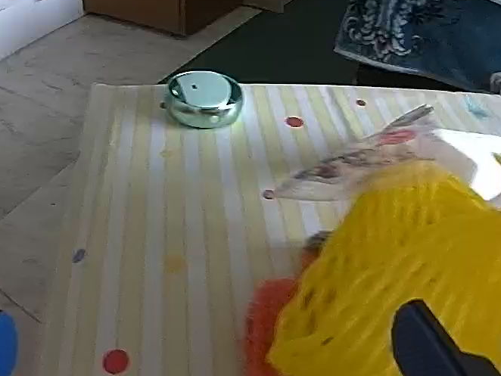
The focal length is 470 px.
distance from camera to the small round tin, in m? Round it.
0.39 metres
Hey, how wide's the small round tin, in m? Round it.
0.07 metres
